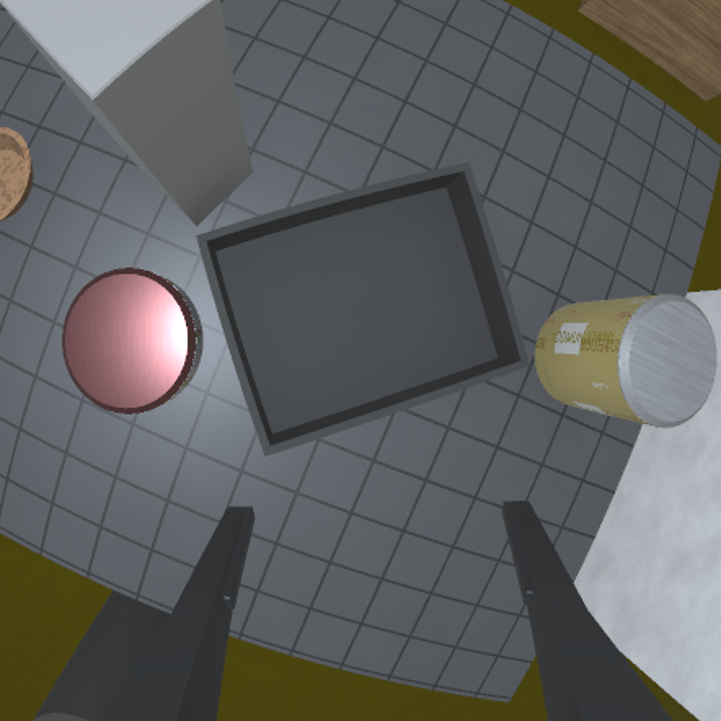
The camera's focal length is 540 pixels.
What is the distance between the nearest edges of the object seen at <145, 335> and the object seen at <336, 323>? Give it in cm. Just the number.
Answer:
1.6
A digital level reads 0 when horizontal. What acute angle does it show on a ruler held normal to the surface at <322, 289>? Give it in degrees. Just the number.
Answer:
90
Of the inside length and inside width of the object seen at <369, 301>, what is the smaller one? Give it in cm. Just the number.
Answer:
11.9
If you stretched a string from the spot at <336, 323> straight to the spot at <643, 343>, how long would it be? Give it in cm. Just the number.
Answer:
18.2
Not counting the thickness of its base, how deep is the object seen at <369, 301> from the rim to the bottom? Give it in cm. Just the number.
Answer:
3.8
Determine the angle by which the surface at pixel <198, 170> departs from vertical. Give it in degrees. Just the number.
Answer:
0
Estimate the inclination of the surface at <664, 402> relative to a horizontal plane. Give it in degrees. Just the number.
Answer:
0
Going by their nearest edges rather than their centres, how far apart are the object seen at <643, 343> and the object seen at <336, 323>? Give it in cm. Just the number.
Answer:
2.2
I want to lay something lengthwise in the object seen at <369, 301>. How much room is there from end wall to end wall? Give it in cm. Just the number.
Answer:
15.5
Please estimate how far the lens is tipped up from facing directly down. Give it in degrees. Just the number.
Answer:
8
